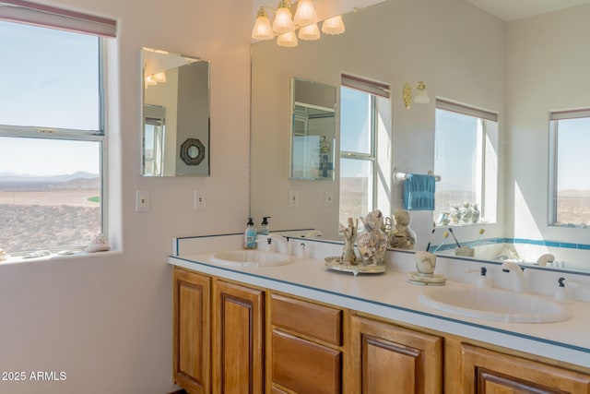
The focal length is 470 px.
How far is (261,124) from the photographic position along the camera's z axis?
2828 millimetres

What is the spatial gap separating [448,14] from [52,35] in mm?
1887

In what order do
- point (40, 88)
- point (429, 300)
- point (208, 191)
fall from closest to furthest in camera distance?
point (429, 300)
point (40, 88)
point (208, 191)

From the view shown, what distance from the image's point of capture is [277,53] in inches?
108

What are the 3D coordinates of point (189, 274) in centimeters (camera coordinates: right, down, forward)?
(-55, 40, 240)

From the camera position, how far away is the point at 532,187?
5.80ft

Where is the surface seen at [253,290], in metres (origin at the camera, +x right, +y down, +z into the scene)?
(-0.18, 0.41, 2.03)

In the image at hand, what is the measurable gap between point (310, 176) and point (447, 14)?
3.59ft

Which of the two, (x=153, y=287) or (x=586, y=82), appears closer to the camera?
(x=586, y=82)

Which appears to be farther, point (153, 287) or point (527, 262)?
point (153, 287)

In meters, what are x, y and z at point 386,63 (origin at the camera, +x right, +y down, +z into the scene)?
(0.45, -0.65, 2.28)

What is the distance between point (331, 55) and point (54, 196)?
1592 millimetres

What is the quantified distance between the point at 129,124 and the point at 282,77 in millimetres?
920

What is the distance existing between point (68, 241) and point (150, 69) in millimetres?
967

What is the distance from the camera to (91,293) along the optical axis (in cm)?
226

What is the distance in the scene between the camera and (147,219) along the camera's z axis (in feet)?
8.01

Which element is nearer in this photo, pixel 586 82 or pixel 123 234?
pixel 586 82

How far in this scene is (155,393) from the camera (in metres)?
2.50

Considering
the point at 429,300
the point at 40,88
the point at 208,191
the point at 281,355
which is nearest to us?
the point at 429,300

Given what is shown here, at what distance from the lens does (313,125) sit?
265 centimetres

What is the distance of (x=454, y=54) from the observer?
2047 mm

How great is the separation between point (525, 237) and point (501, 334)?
65cm

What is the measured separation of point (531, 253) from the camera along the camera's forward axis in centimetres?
174
